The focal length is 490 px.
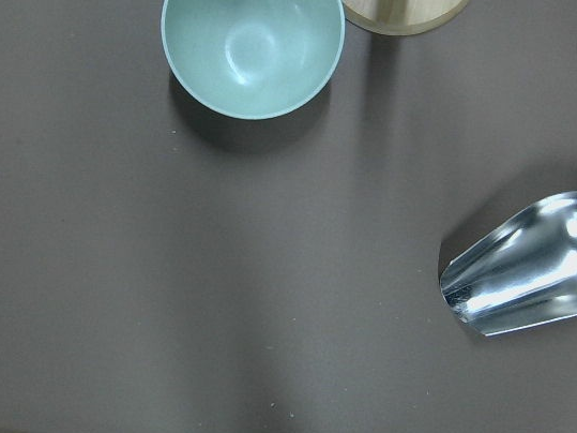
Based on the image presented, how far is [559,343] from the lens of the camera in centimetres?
43.0

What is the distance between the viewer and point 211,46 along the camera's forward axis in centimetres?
40.0

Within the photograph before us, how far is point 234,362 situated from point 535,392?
0.26m

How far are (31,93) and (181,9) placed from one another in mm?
154

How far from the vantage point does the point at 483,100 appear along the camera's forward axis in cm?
42.0

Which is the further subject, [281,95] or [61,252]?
[61,252]

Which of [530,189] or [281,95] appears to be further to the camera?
[530,189]

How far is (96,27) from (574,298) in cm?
45.7

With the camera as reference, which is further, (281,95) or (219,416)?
(219,416)

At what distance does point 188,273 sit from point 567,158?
0.34m

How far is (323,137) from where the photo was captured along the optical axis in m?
0.42

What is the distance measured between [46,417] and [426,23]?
46.7cm

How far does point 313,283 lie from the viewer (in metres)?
0.43

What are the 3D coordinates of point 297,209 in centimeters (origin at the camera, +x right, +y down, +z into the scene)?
(0.7, -0.6, 42.4)

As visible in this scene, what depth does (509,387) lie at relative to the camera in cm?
43.2

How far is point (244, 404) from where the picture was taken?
432 millimetres

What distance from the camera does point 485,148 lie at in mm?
422

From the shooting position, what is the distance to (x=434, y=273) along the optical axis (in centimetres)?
42.8

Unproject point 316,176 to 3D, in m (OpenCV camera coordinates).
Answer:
(0.024, -0.034, 0.423)

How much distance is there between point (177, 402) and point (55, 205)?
199 mm

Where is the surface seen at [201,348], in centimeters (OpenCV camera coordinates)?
(-7.5, 11.4, 42.9)
